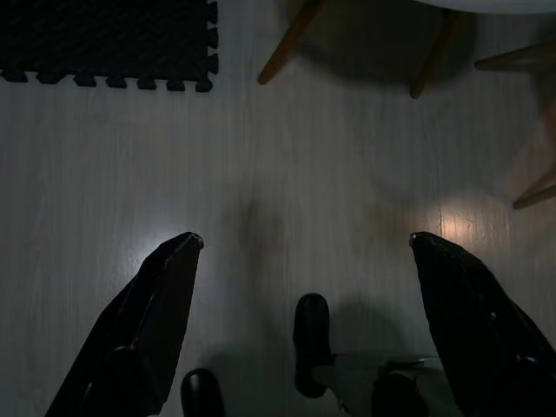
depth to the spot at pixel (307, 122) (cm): 74
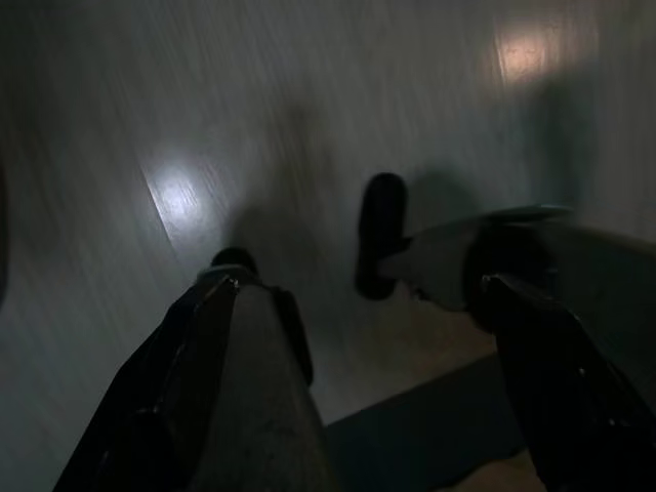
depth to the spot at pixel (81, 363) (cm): 57
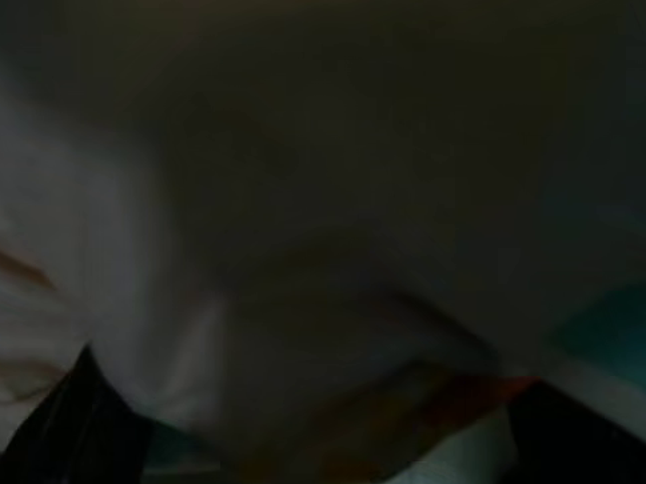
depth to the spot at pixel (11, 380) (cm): 11
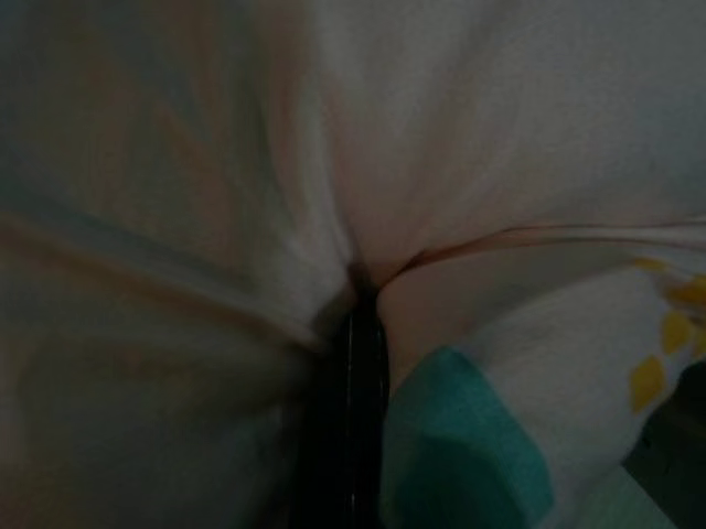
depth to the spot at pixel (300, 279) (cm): 8
